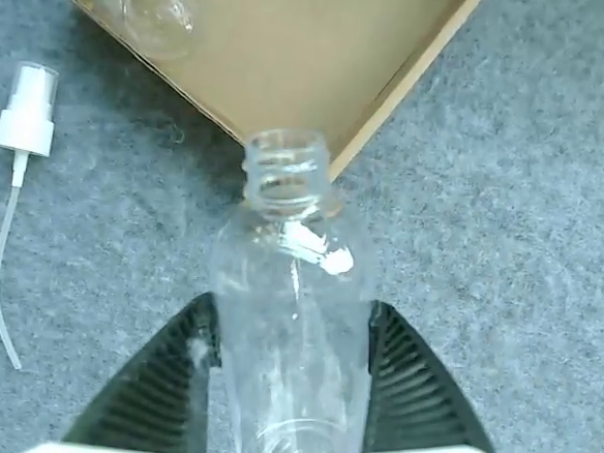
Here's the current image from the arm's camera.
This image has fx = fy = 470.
In terms of distance to the camera, between the point at (389, 402) and the cardboard box at (323, 40) the larger belongs to the cardboard box at (323, 40).
Judging by eye, the point at (99, 376) is 23.9 cm from the camera.
A string stretched from the point at (563, 237) to the cardboard box at (323, 40) would measure 16.6 cm.
From where the picture was taken, the point at (182, 153) is about 23.7 cm away.
The depth of the point at (383, 250) is 24.7 cm.
Judging by eye, the point at (28, 218) is 23.3 cm from the camera.
Looking through the camera, the point at (378, 96) is about 24.1 cm away.
